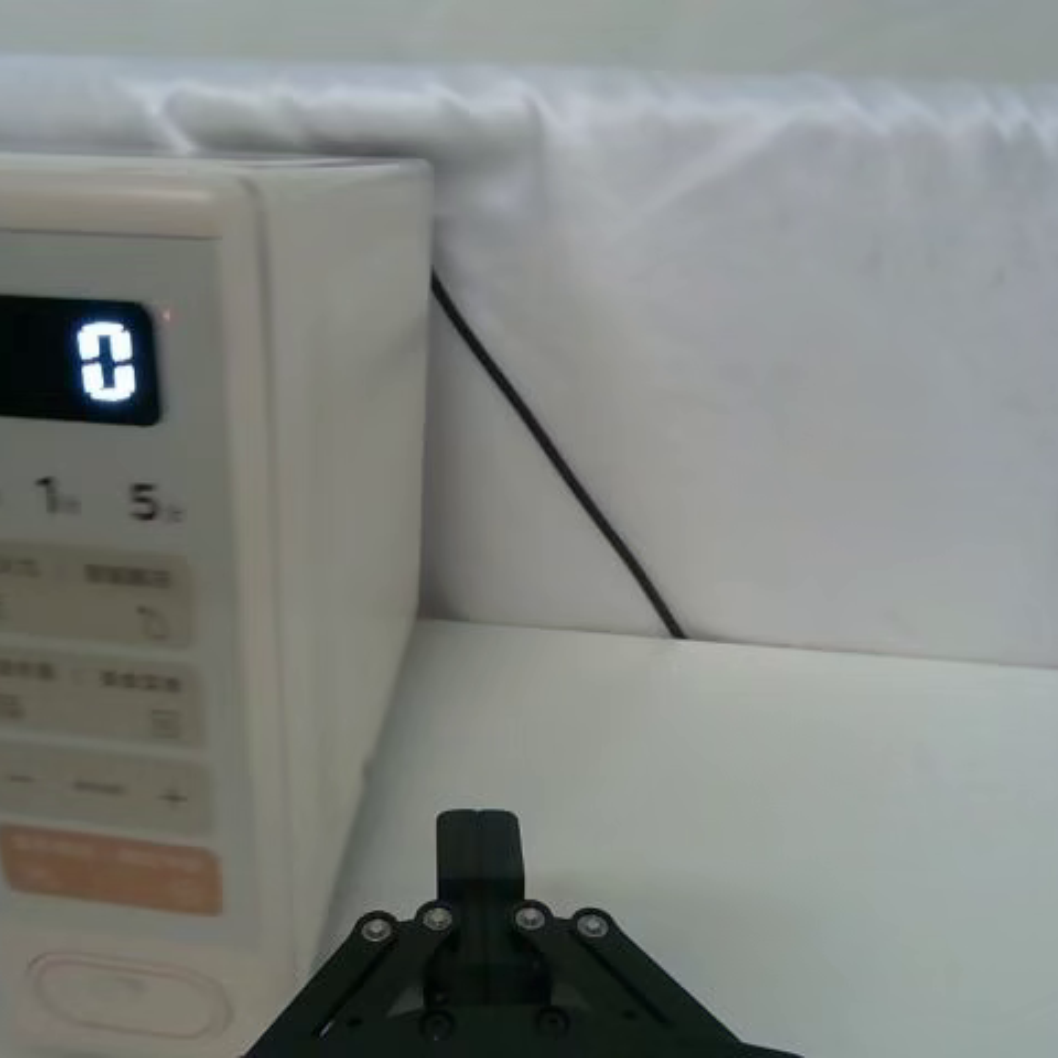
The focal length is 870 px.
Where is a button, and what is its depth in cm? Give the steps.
Pixel: (124, 992)
Edges: (30, 981), (233, 1012)
Size in pixels = √((233 − 30)² + (1012 − 981)²) = 205 px
Actual size ≈ 5.8 cm
Distance from the camera = focal length × actual size ÷ size in pixels = 870 × 5.8 ÷ 205 = 24.6 cm
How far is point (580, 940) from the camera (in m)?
0.139
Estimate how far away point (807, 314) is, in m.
0.425
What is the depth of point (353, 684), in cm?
30.9
